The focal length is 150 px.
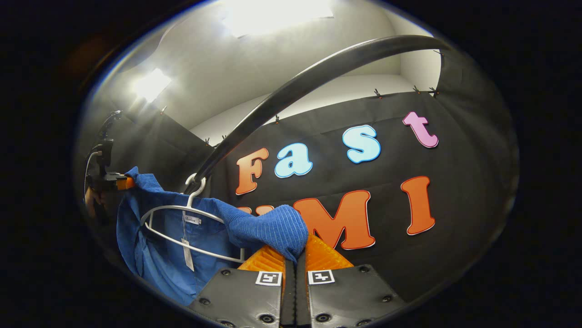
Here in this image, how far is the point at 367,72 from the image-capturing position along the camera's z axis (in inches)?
54.52

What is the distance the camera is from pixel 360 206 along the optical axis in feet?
1.87

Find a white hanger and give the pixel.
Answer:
(193, 207)

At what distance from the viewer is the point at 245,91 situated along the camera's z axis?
72.87 inches

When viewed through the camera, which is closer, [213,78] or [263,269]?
[263,269]

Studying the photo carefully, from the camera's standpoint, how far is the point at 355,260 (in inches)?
18.24

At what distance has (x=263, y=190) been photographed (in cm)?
82.8

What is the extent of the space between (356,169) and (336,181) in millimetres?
116

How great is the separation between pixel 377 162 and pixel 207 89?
7.661 feet

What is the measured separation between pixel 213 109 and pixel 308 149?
212.3 centimetres

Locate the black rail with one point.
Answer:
[291,91]

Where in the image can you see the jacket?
[268, 230]

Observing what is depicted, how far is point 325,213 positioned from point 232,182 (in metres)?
0.69

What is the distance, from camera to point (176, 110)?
1.72 m

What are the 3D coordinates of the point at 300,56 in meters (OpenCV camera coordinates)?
(0.096, -1.596, 1.341)

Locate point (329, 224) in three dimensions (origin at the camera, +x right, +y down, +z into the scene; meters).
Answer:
(0.164, 0.291, 0.592)

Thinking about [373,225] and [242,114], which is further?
[242,114]

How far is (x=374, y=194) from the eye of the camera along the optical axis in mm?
564

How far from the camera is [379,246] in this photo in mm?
449

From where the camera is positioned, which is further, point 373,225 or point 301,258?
point 373,225
